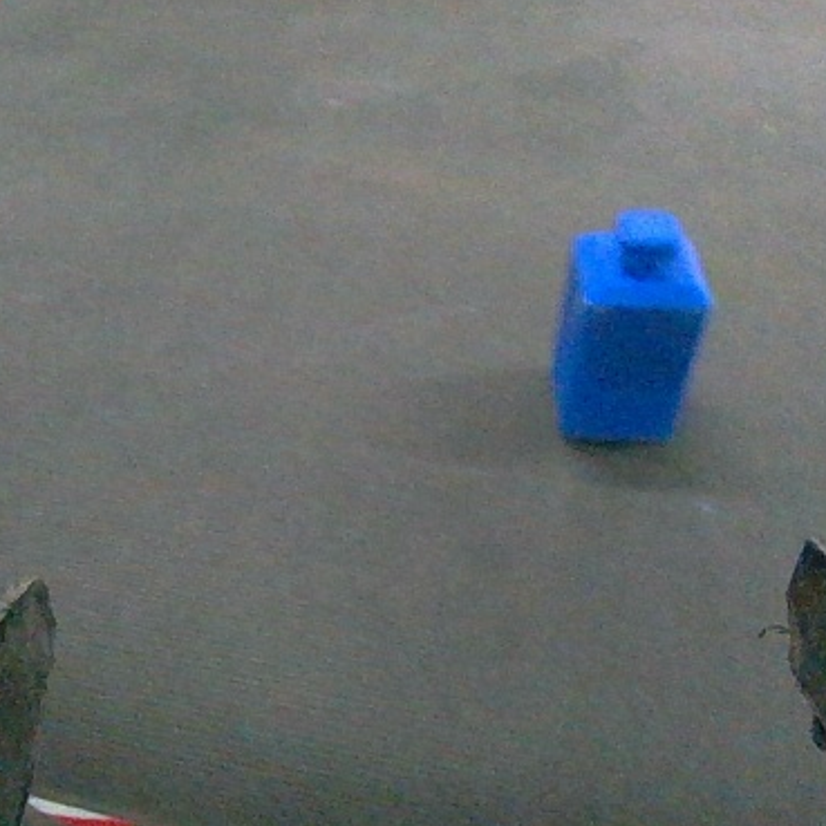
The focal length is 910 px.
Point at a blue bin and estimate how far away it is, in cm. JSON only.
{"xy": [636, 294], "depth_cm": 33.4}
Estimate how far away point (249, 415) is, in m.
0.401
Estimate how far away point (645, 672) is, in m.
0.304
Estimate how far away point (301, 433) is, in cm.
39.2
